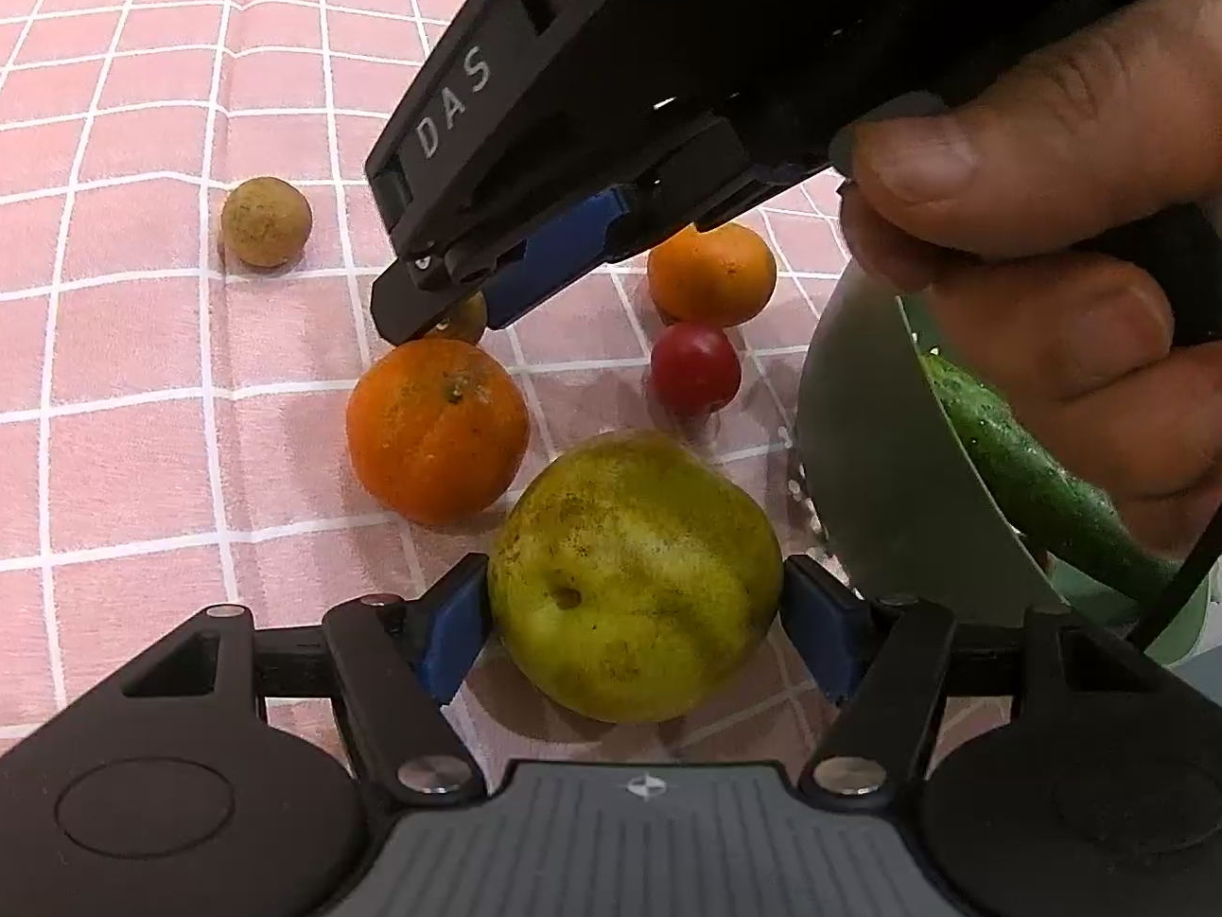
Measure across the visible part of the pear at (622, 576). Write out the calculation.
Actual size ≈ 5.2 cm
Endpoints: (520, 497), (739, 667)
Size in pixels = √((739 - 520)² + (667 - 497)²) = 277 px
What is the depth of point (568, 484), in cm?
12.8
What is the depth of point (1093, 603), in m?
0.238
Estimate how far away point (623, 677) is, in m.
0.117
